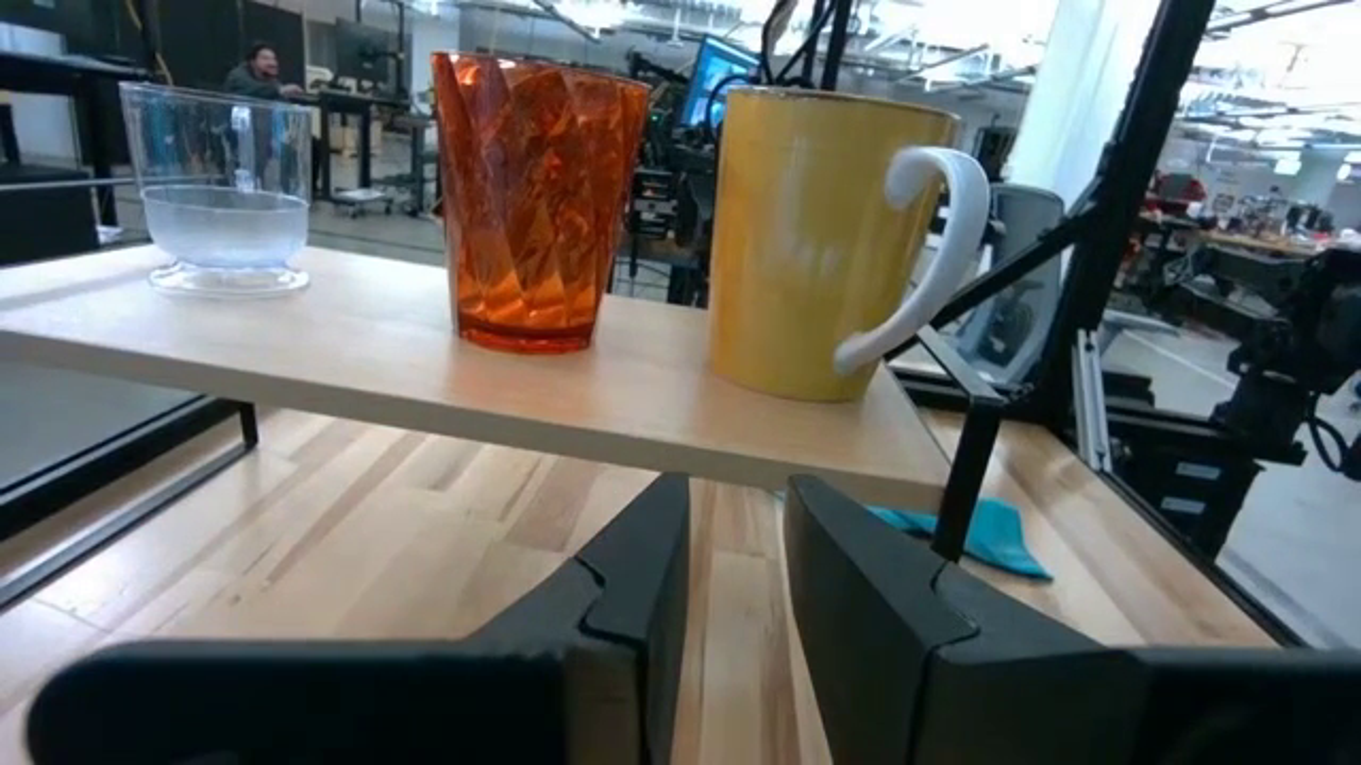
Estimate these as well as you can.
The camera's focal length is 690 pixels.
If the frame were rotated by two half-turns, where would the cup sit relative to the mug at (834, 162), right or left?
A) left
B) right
A)
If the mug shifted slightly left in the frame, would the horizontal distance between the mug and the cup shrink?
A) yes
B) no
A)
